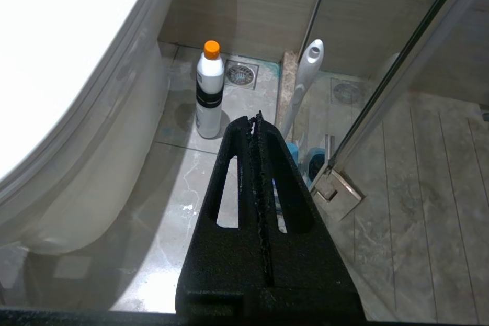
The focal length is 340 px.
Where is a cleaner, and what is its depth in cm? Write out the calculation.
Location: (209, 92)
Opposite edges: (196, 89), (223, 90)
Size in the image = sqrt((223 - 196)^2 + (90 - 89)^2) = 27 px
Real size: about 5.7 cm
Depth = focal length * real size / size in the image = 340 * 5.7 / 27 = 71.8 cm
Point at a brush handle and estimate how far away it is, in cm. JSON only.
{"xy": [306, 74], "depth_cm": 44.9}
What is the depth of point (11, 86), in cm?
36.7
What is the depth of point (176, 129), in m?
0.851
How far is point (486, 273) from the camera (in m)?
0.695
